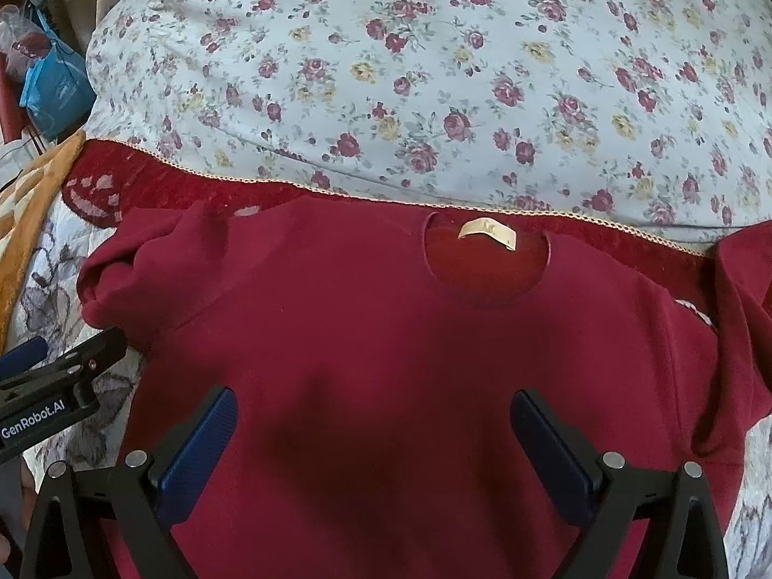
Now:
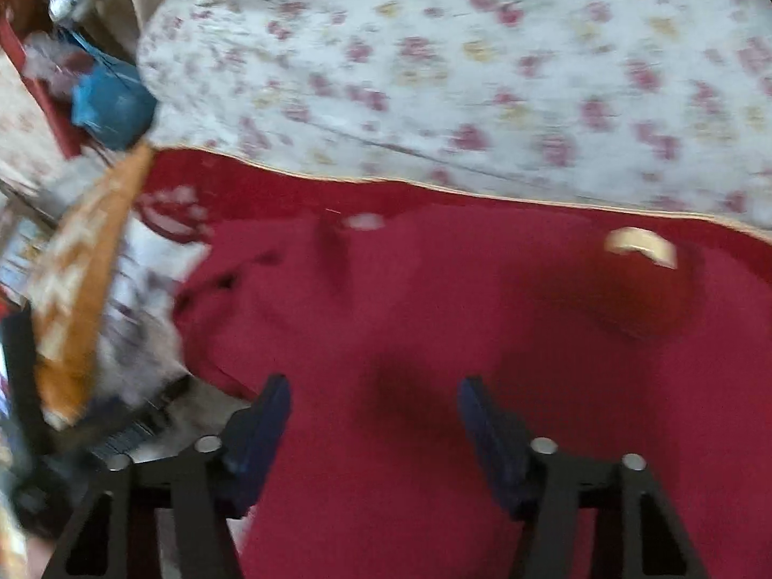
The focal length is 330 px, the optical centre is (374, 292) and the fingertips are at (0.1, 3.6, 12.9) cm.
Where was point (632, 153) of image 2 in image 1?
[491, 159]
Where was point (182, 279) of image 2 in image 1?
[88, 255]
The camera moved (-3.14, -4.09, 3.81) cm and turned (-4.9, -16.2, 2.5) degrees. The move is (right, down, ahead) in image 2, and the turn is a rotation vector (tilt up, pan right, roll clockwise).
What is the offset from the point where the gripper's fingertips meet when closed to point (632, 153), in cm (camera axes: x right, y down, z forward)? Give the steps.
Match in image 1: (491, 159)
Lens distortion: too large to triangulate
Depth by eye ≈ 18.1 cm
Right of the camera ≈ 20.2 cm
Down from the camera ≈ -10.9 cm
From the fingertips = (right, down, depth) - fingertips = (20.2, -10.9, 18.1) - (0.1, 3.6, 12.9) = (20.1, -14.5, 5.2) cm
Would closing now pinch that exact spot? no
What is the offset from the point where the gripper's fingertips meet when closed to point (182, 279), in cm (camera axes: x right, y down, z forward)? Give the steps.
Match in image 1: (88, 255)
Lens distortion: too large to triangulate
Depth by eye ≈ 29.6 cm
Right of the camera ≈ -19.7 cm
Down from the camera ≈ -1.4 cm
From the fingertips = (right, down, depth) - fingertips = (-19.7, -1.4, 29.6) - (0.1, 3.6, 12.9) = (-19.8, -5.0, 16.7) cm
Would closing now pinch that exact spot? no
